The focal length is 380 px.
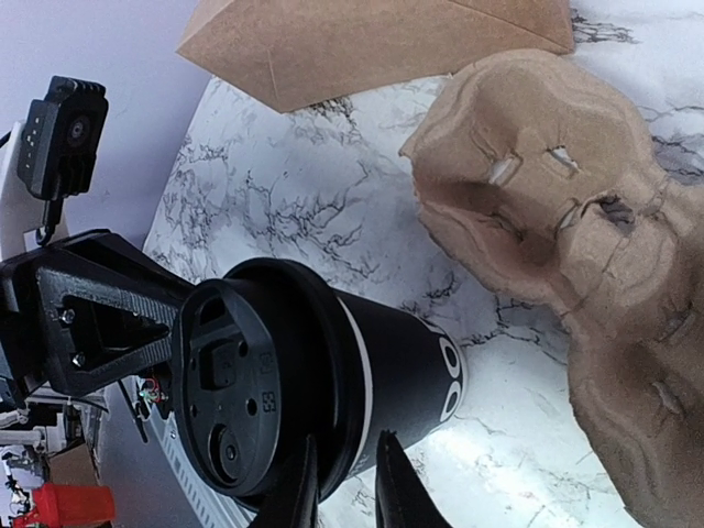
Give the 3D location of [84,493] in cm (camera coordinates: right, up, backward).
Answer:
(-50.9, -45.8, -52.8)

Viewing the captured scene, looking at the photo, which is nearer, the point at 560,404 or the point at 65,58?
the point at 560,404

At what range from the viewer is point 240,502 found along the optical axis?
10.9 centimetres

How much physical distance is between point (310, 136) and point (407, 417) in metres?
0.244

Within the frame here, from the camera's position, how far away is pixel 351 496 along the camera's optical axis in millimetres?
208

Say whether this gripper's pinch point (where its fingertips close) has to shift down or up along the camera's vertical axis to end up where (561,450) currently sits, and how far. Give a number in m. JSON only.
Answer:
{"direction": "down", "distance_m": 0.034}

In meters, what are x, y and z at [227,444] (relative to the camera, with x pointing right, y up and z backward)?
(-0.038, -0.061, -0.111)

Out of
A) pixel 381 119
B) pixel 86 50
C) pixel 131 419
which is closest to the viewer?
pixel 381 119

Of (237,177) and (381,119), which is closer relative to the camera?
(381,119)

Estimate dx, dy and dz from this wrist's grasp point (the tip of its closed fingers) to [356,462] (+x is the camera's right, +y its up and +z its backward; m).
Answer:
(0.003, -0.009, -0.011)

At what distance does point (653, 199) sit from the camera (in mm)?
106

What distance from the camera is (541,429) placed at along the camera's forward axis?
0.482ft

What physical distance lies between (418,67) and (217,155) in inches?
11.17

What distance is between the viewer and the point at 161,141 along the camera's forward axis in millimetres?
545

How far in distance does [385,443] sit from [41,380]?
162 mm

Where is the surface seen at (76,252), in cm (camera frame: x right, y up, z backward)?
(-12.7, 0.4, -15.1)

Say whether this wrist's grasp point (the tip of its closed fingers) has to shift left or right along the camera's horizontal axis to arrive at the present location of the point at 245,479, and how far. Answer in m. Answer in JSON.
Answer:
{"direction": "left", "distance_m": 0.031}

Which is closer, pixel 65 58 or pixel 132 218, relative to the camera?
pixel 65 58

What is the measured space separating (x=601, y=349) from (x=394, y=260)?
0.436 feet

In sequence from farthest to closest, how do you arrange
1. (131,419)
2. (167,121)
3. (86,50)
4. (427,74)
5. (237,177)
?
(167,121), (131,419), (86,50), (237,177), (427,74)

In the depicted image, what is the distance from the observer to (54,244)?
14.8cm

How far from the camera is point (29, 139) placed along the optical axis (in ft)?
0.385

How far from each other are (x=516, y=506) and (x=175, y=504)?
1.319ft

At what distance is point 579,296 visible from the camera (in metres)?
0.120

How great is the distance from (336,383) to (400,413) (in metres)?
0.036

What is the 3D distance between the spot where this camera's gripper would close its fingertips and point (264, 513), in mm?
38

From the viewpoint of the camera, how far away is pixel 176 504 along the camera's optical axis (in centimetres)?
36.2
